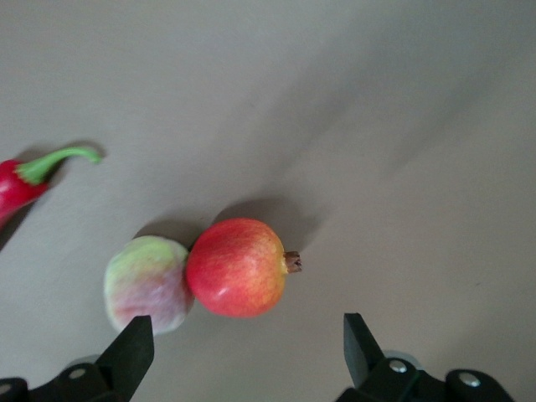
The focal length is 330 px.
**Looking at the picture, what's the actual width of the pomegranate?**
75 millimeters

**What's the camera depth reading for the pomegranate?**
215 millimeters

